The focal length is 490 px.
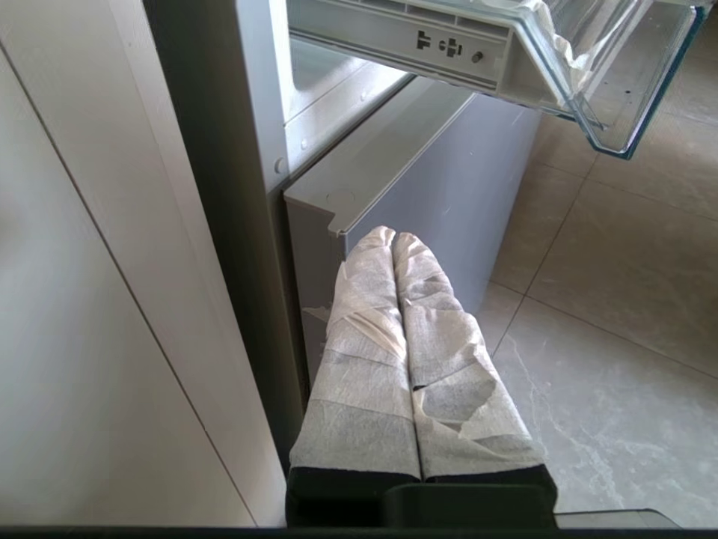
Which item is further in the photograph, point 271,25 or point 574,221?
point 574,221

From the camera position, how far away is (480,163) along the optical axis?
1.884ft

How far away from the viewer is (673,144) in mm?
1888

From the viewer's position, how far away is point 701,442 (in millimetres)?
1091

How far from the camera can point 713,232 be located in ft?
5.11

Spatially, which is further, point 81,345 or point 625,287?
point 625,287

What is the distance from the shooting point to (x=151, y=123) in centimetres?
25.6

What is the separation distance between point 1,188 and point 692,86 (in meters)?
2.69

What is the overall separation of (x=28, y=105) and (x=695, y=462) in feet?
4.31

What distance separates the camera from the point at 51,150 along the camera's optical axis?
213 mm

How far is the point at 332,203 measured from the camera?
0.33 metres

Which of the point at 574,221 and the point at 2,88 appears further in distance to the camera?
the point at 574,221

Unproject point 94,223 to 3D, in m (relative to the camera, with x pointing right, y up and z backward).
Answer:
(-0.138, 0.024, -0.252)

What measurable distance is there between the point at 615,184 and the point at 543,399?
0.94 metres

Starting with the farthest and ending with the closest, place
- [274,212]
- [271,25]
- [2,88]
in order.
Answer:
1. [274,212]
2. [271,25]
3. [2,88]

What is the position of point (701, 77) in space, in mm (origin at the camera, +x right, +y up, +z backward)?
(1554, 870, -2254)

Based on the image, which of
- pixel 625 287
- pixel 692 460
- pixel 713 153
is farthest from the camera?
pixel 713 153

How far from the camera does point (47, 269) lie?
0.24 meters

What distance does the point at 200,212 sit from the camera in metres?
0.32

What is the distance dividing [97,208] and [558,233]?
1.48 meters

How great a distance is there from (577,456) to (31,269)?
1112 mm

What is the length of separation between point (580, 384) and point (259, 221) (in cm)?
105.5

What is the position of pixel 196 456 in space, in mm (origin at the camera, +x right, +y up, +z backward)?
(-152, -174, -451)
